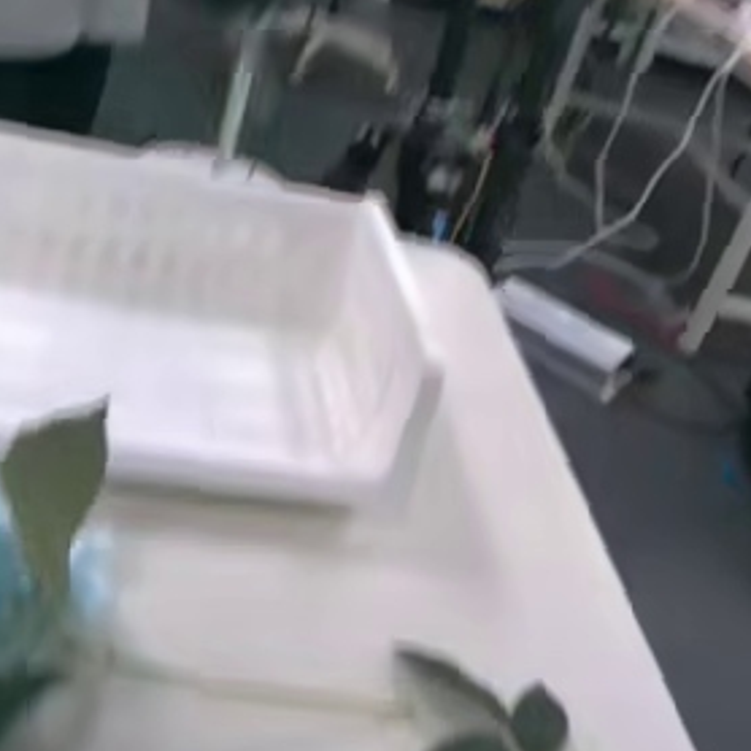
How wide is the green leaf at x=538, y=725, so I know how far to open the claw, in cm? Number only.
3.5
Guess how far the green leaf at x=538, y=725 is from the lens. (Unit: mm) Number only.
584
